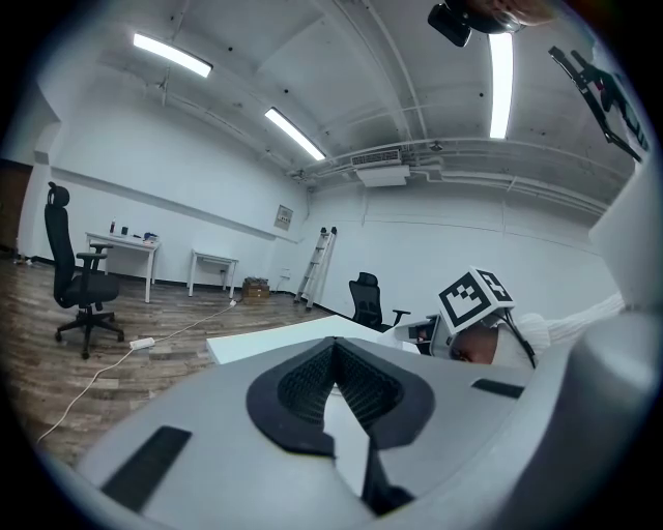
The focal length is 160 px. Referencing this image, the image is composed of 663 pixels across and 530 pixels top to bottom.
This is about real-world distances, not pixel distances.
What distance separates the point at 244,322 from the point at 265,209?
2.407 metres

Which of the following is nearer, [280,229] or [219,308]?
[219,308]

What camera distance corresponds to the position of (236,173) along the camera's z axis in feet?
8.275

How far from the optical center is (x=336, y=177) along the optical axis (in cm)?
352.4

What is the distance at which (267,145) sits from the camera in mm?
2474

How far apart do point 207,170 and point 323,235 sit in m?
2.656

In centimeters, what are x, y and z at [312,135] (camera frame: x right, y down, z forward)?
(-33.5, -220.6, 222.4)

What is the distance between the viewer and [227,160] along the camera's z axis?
2315 millimetres

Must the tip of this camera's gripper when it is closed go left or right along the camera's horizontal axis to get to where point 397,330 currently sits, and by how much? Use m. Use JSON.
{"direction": "right", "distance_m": 0.108}

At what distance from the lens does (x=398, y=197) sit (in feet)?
9.003

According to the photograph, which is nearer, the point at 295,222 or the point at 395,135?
the point at 395,135

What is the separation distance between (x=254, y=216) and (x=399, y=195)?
2964 mm

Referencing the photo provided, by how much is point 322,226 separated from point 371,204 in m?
1.250

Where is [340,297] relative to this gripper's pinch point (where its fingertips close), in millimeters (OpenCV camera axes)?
(161, 633, 2991)

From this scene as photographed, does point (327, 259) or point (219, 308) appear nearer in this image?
point (219, 308)

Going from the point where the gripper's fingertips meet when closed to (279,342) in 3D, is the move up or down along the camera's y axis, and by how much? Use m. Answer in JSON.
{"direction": "down", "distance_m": 0.171}

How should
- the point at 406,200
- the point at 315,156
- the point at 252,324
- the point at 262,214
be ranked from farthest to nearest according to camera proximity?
the point at 262,214 → the point at 406,200 → the point at 315,156 → the point at 252,324

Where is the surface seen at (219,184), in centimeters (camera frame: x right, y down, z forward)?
(-207.5, -145.6, 233.5)

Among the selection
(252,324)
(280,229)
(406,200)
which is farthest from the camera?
(280,229)

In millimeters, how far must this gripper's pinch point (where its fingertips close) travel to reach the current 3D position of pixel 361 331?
573

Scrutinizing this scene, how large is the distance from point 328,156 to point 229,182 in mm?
1975

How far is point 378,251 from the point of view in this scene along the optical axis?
281.7 centimetres

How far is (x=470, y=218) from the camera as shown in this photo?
1.967 meters

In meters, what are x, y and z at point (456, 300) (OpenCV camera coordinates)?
(0.154, 0.046, 0.162)

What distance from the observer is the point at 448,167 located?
1.953m

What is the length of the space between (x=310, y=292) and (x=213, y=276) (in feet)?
6.483

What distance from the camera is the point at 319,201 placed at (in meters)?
3.887
